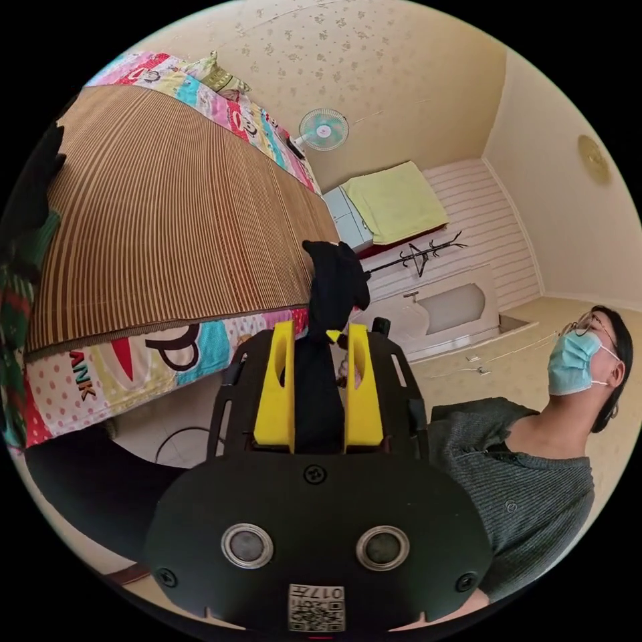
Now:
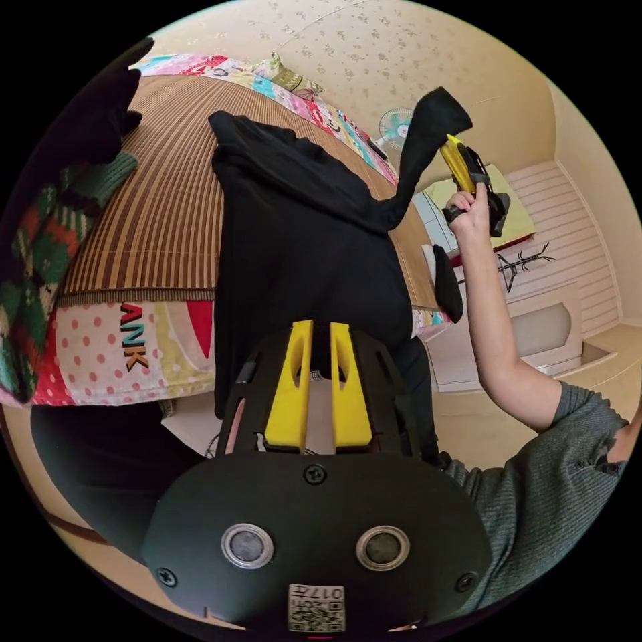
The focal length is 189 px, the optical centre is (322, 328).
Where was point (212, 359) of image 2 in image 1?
[141, 380]
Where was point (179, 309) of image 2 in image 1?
[107, 348]
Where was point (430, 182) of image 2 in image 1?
[347, 178]
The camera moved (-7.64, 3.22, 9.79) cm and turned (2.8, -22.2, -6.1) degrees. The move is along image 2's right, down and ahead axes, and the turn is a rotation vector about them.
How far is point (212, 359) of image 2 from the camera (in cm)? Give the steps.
Match in image 1: (141, 380)
Lens distortion: too large to triangulate
Depth ~ 21.2 cm
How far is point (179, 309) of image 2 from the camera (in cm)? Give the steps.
Match in image 1: (107, 348)
Lens distortion: too large to triangulate
Depth ~ 18.3 cm
